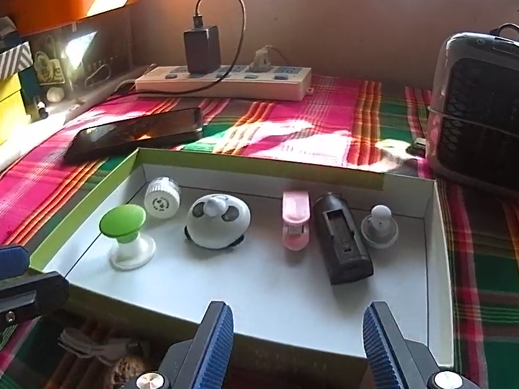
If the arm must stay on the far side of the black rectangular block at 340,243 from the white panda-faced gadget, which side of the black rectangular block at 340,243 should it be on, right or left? right
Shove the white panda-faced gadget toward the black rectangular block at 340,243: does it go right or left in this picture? right
